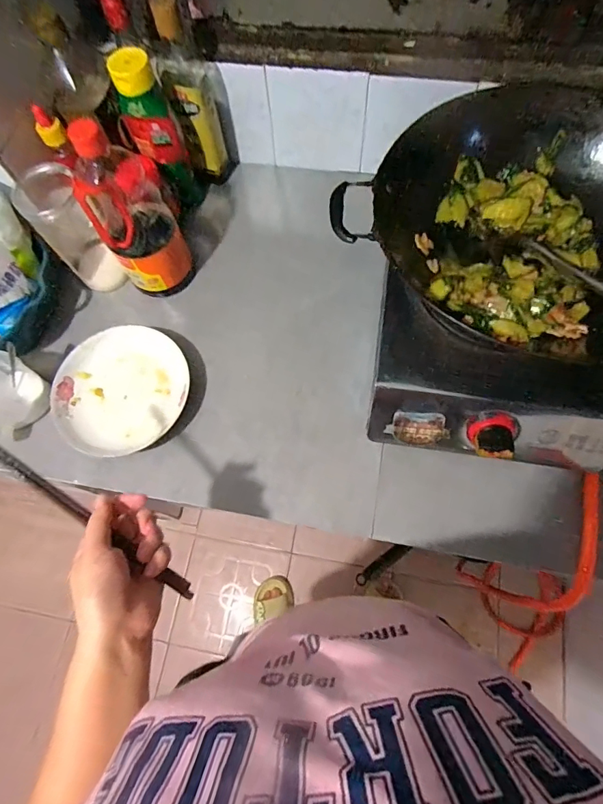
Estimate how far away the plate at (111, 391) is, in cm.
60.9
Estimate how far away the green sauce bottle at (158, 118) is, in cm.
64.3
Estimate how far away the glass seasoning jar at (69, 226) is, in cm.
62.3
